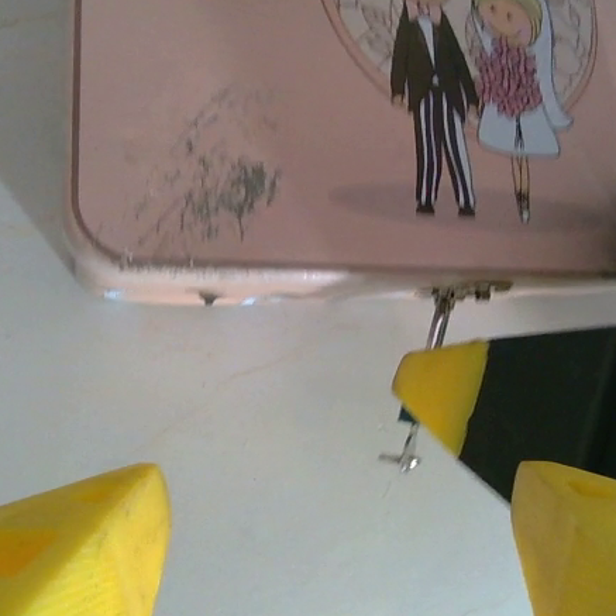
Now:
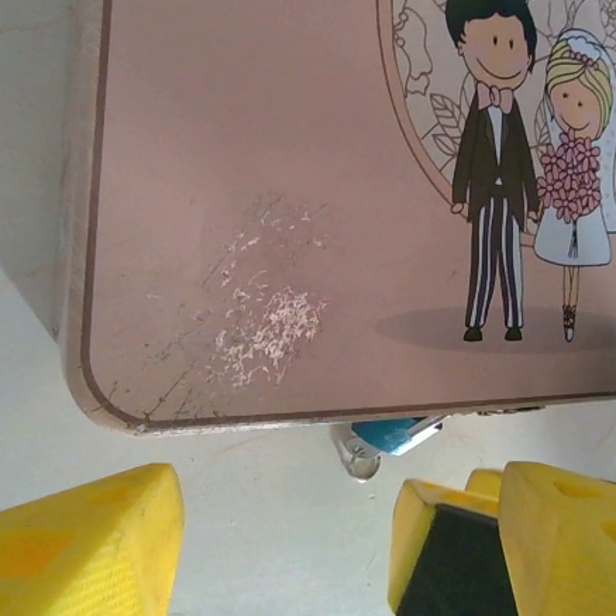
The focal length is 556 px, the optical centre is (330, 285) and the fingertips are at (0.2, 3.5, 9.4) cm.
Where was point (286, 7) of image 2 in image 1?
out of view
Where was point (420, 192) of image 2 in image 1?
[360, 86]
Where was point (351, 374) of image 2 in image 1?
[311, 234]
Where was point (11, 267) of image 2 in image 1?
[35, 214]
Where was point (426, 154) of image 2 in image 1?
[363, 55]
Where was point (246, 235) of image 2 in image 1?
[206, 114]
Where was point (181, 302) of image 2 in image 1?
[153, 165]
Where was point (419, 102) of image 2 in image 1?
[351, 12]
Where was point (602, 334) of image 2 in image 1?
[559, 218]
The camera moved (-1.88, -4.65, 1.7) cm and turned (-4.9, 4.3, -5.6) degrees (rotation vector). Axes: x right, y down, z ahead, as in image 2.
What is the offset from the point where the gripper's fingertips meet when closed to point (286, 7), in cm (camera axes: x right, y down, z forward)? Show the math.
Match in image 1: out of view, so can't triangulate
Estimated depth ≈ 11.7 cm
Right of the camera = (x - centre x) · depth / focal length = (286 - 330) · 11.7 / 556 = -0.9 cm
Down from the camera = (y - centre y) · depth / focal length = (7 - 285) · 11.7 / 556 = -5.8 cm
From the fingertips = (right, down, depth) - fingertips = (-0.9, -5.8, 11.7) - (0.2, 3.5, 9.4) = (-1.1, -9.3, 2.3) cm
Would closing now pinch that exact spot? no
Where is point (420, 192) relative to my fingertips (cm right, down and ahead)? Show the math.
Match in image 1: (360, 86)
Lens distortion: small
Corrected for the turn = (360, 86) rotated by (4.9, -4.3, 5.6) degrees = (341, 33)
Disparity in y = 33 - 192 = -159 px
Pixels from centre = 33 - 285 = -252 px
Depth = (focal length · move down - pixels from centre · move ahead) / disparity = (556 · (-4.65) - (-252) · 1.7) / (-159) = (-2585.4 - (-428.4)) / (-159) = -2157 / (-159) = 13.6 cm
Right of the camera = (x - centre x) · depth / focal length = (420 - 330) · 13.6 / 556 = 2.2 cm
Down from the camera = (y - centre y) · depth / focal length = (192 - 285) · 13.6 / 556 = -2.3 cm
From the fingertips = (right, down, depth) - fingertips = (2.2, -2.3, 13.6) - (0.2, 3.5, 9.4) = (2.0, -5.8, 4.2) cm
Would closing now pinch that exact spot? no
